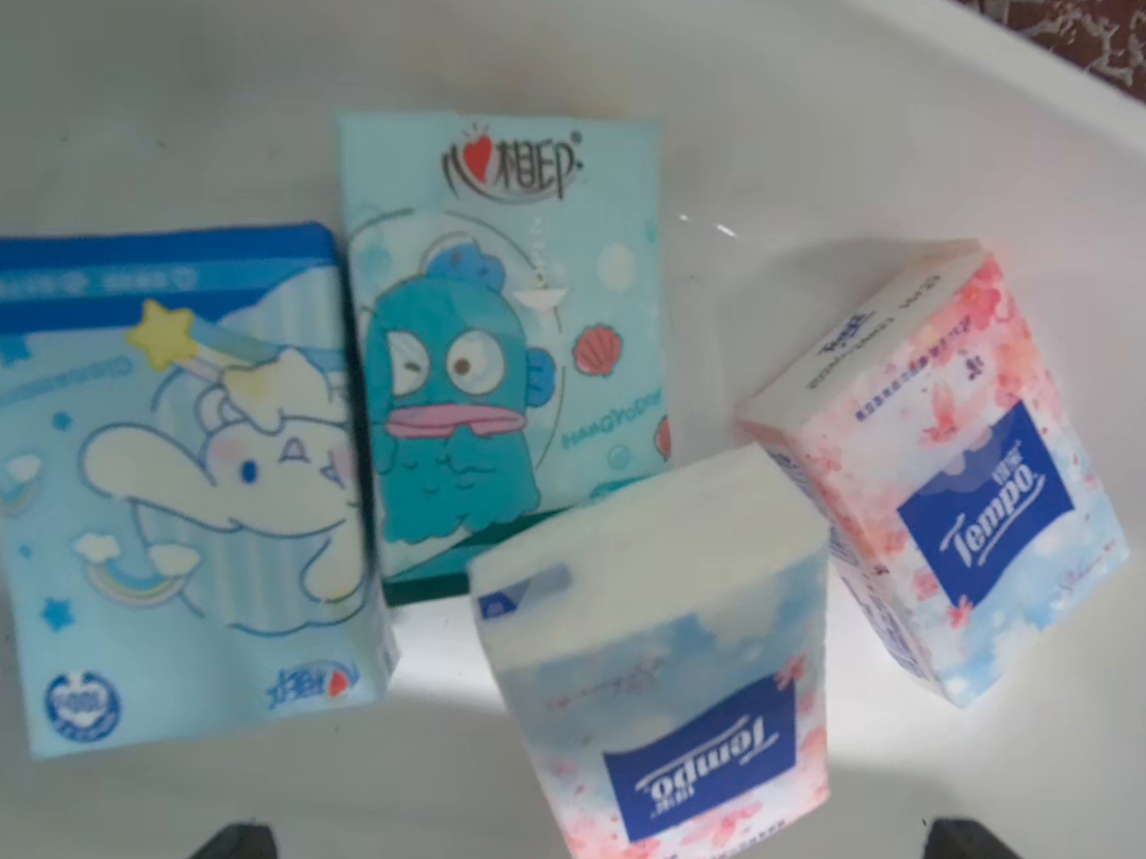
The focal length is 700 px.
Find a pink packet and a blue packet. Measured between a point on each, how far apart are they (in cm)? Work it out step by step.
Pink packet: at (660, 680), depth ≈ 10.1 cm
Blue packet: at (166, 486), depth ≈ 10.1 cm
Gap across the image ≈ 7.6 cm
Depth gap = 10.1 - 10.1 = 0.0 cm
Straight-line distance = √(gap across the image² + depth gap²) = √(7.6² + 0.0²) = 7.6 cm
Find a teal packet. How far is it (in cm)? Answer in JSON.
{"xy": [497, 333], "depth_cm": 11.0}
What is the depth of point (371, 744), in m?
0.141
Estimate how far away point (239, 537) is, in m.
0.104
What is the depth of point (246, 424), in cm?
10.3
